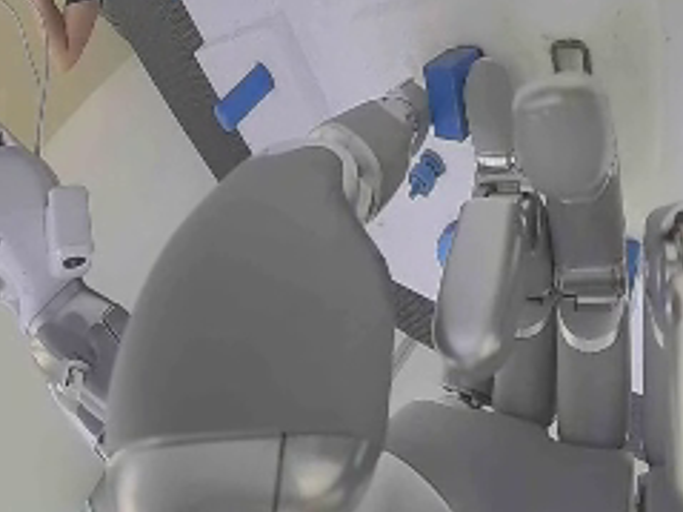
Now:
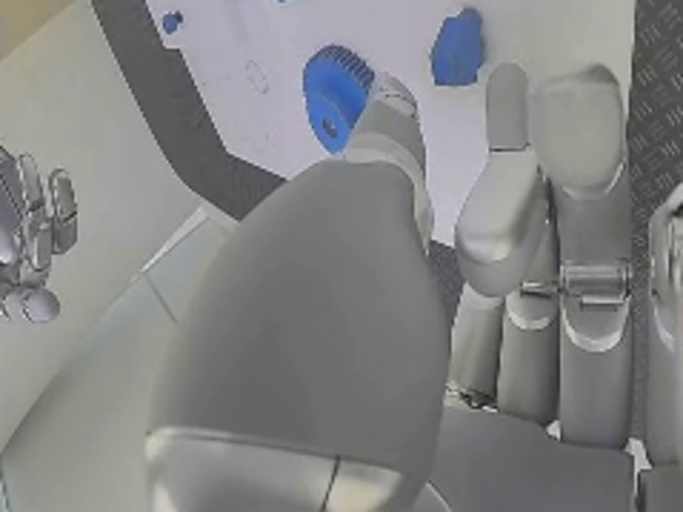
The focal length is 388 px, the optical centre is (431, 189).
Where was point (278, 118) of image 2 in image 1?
[397, 247]
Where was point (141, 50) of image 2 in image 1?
[220, 142]
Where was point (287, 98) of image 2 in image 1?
[411, 239]
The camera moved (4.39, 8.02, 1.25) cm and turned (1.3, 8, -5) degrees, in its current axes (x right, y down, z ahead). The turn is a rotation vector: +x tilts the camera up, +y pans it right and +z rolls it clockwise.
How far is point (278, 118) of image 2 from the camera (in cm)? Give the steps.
Same point in image 1: (397, 247)
Lens distortion: too large to triangulate
Estimated depth: about 27.5 cm
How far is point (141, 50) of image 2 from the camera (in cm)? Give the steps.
Same point in image 1: (220, 142)
Lens distortion: too large to triangulate
Estimated depth: about 41.1 cm
